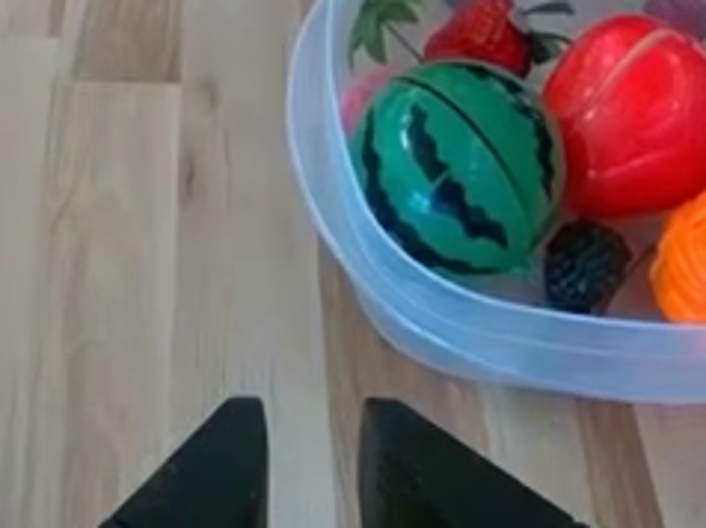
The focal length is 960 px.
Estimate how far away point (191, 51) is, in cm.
34.4
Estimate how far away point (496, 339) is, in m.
0.254
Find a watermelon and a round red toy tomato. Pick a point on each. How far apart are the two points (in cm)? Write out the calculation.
Watermelon: pixel (455, 140), depth ≈ 24.0 cm
Round red toy tomato: pixel (639, 93), depth ≈ 25.6 cm
Offset across the image ≈ 5.5 cm
Depth offset = 25.6 − 24.0 = 1.6 cm
Straight-line distance = √(offset across the image² + depth offset²) = √(5.5² + 1.6²) = 5.7 cm
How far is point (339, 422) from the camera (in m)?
0.265
